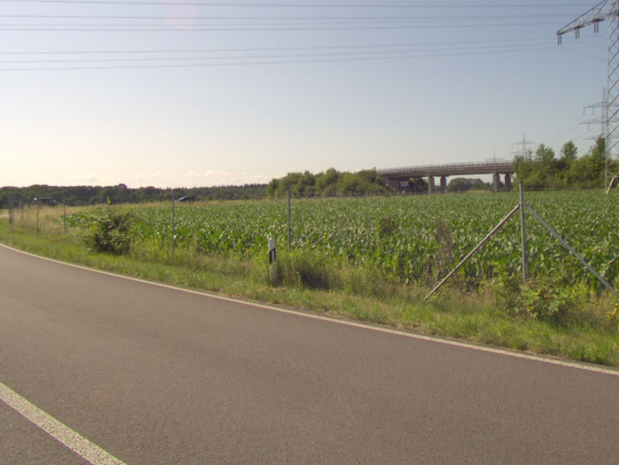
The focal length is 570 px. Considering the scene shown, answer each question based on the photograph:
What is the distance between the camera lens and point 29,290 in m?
11.1

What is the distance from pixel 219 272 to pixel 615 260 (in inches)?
334

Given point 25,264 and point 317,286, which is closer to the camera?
point 317,286

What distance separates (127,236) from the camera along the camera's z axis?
697 inches

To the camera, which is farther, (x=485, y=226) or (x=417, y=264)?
(x=485, y=226)

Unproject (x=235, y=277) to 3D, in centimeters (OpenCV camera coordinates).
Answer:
(-162, 95, 1272)

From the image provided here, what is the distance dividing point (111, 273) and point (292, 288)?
5962mm

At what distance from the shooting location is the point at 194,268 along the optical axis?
14.4 meters

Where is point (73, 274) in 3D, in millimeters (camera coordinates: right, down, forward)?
(-5621, 964, 14019)

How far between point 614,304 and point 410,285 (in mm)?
3088

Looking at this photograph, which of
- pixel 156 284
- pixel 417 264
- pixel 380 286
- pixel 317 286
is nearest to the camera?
pixel 380 286

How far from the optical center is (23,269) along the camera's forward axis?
1512 cm

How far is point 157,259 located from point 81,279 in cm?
299

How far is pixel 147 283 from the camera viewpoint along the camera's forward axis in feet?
40.3

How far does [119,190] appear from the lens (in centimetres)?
6931

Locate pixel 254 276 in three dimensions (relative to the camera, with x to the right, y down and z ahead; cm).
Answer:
(-109, 85, 1152)

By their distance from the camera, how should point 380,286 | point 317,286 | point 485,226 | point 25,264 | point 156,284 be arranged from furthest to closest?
1. point 485,226
2. point 25,264
3. point 156,284
4. point 317,286
5. point 380,286

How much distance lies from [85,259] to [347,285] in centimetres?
986

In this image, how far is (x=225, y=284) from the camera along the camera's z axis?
1157 cm

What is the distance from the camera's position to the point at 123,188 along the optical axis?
6961 centimetres

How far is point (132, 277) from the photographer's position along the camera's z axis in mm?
13404

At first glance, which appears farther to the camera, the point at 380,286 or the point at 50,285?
the point at 50,285

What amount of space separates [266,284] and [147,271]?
407 centimetres
